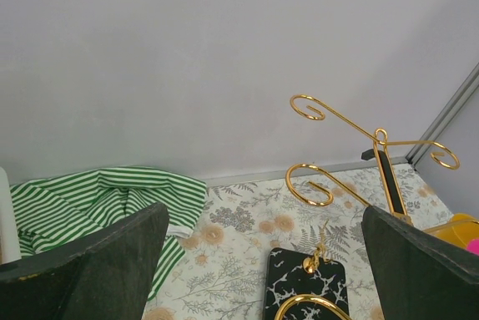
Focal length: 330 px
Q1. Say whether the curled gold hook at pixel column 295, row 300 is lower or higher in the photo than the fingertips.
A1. lower

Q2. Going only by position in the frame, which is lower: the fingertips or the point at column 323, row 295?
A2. the point at column 323, row 295

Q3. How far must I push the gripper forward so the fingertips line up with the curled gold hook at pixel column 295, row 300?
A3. ~88 mm

